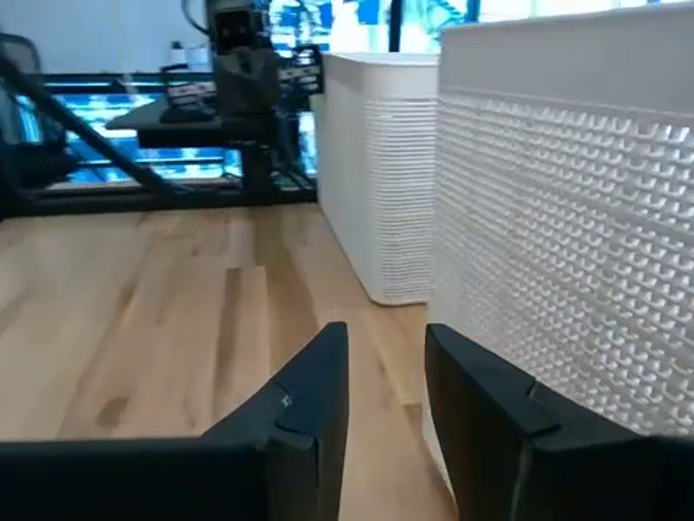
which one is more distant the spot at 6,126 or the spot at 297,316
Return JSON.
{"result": "spot at 6,126"}
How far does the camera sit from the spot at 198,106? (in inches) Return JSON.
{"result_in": 21.5}
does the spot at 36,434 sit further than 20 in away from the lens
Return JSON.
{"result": false}
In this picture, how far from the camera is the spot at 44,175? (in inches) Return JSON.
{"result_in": 27.7}
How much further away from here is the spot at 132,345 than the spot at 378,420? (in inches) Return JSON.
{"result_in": 2.9}
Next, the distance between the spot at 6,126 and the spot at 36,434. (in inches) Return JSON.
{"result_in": 21.1}
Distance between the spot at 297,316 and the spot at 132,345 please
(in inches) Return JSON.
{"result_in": 5.6}
